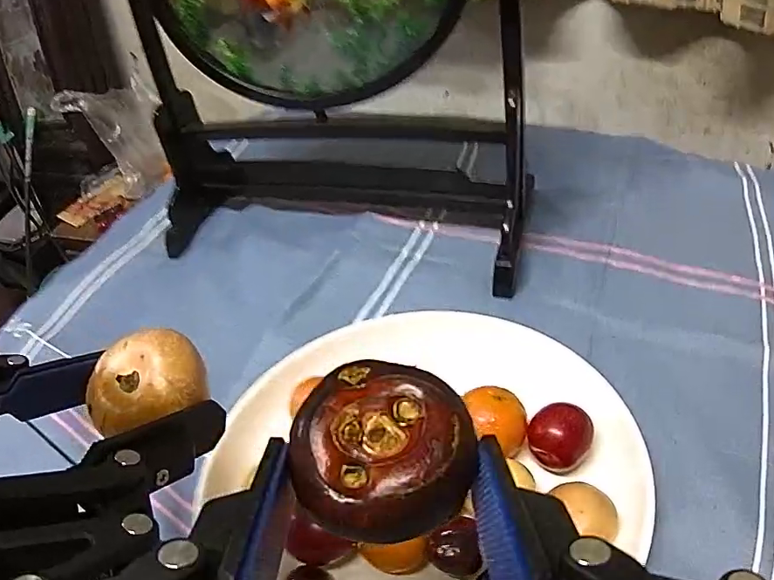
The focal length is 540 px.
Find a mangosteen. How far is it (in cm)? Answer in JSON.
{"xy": [383, 449], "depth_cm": 11.0}
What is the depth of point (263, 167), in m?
0.518
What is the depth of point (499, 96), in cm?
104.1
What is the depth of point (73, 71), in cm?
124.4
